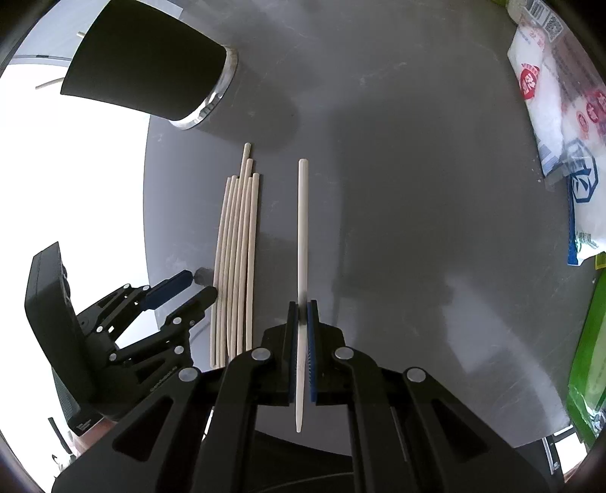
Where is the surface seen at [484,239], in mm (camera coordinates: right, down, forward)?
(111, -7, 108)

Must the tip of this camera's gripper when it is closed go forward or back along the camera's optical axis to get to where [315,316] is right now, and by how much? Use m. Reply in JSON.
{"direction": "back", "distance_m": 0.021}

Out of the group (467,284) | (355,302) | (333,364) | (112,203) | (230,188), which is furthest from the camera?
(112,203)

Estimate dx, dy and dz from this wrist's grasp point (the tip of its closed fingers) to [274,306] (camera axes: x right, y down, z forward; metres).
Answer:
(-0.022, 0.006, 0.050)

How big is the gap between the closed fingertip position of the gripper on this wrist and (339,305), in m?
0.036

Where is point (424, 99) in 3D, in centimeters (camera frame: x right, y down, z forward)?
(8.2, -10.1, 11.3)

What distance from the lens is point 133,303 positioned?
0.169m

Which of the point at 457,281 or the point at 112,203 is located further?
the point at 112,203

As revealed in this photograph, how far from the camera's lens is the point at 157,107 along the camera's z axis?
16.9 centimetres

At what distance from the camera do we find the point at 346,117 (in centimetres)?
13.9

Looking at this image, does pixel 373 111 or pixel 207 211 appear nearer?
pixel 373 111

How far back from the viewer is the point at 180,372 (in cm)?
6.7

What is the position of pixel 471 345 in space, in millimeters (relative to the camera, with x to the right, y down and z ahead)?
(113, 62, 114)

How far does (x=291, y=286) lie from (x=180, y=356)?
95 mm

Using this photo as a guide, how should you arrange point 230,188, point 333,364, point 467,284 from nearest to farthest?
point 333,364, point 467,284, point 230,188

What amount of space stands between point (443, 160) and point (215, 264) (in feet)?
0.646

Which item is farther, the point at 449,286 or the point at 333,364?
the point at 449,286

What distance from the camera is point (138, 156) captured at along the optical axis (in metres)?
0.414

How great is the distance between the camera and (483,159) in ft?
0.334

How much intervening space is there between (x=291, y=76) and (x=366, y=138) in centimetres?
9.0

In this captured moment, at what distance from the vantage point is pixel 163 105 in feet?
0.551

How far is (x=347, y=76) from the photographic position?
13.4 centimetres

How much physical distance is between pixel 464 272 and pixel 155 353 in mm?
214

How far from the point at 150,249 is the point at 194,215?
0.376ft

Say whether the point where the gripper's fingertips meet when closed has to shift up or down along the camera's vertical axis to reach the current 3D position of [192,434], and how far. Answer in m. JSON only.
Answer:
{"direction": "down", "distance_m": 0.018}

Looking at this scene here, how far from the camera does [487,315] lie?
10.8 centimetres

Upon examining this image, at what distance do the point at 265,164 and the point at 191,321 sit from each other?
0.450 ft
